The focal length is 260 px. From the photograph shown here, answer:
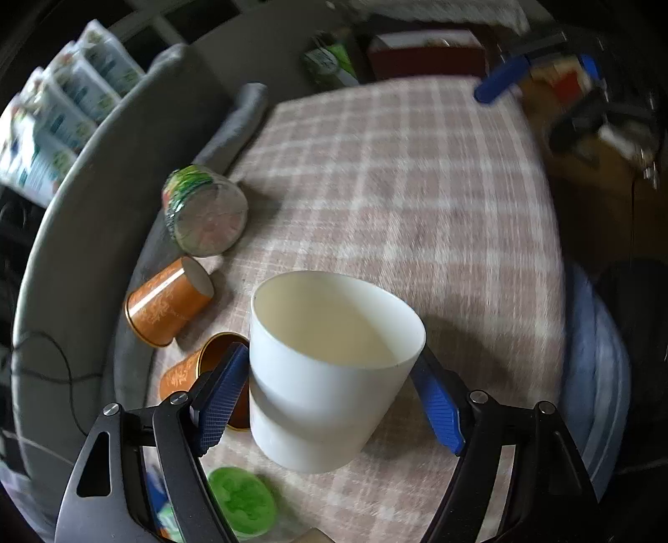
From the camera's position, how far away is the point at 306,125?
0.971 ft

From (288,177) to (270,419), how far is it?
247 mm

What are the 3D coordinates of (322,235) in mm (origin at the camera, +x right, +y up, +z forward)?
(-6, 36, 220)

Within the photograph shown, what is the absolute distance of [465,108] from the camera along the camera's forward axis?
0.210 meters

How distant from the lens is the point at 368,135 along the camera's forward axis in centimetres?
24.6

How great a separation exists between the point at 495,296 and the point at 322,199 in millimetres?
171

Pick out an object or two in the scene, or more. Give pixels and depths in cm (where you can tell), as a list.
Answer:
- white cup (330, 376): 7.2 cm
- green-capped bottle (242, 501)
- green-labelled jar (205, 217): 21.7 cm

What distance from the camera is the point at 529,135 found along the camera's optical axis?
0.562 ft

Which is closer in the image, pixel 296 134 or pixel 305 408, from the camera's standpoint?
pixel 305 408

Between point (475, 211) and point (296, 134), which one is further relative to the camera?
point (296, 134)

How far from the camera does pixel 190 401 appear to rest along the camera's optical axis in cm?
6.8

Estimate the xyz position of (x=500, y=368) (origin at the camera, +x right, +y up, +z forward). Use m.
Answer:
(0.109, -0.058, 0.130)

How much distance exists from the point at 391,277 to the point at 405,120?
0.182 metres

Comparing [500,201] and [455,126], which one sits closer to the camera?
[500,201]

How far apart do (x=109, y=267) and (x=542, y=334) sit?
43.0 centimetres

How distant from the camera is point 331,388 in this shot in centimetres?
7.4

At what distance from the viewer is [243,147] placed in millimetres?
335

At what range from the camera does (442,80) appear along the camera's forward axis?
233mm
